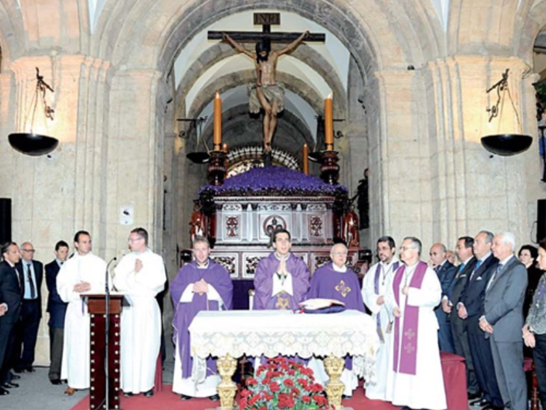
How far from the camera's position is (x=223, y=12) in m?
10.6

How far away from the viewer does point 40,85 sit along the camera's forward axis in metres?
8.47

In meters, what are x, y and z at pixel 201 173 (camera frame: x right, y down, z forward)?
(-2.51, -1.12, 20.76)

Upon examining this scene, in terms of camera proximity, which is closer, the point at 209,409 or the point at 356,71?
the point at 209,409

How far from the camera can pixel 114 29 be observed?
359 inches

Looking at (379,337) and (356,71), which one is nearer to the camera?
(379,337)

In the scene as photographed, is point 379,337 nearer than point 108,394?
No

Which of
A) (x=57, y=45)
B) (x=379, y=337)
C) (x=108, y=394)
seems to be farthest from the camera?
(x=57, y=45)

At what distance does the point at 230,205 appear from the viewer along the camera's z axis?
379 inches

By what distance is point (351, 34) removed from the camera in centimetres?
1021

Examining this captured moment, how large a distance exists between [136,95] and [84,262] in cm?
347

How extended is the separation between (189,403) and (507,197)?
5.55m

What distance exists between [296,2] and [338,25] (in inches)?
34.2

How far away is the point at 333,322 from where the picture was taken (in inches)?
197

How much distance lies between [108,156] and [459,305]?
572 centimetres

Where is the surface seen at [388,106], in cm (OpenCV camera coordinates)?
(186, -158, 948)

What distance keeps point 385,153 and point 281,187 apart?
1.75m

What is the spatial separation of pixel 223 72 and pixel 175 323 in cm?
1192

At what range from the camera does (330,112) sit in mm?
9925

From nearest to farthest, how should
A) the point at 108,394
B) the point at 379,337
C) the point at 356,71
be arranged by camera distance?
the point at 108,394
the point at 379,337
the point at 356,71

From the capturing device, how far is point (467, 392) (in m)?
6.43

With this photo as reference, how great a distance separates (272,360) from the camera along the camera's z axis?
4.96 meters

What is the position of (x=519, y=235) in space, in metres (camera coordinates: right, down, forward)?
(3.63, 0.45, 8.71)
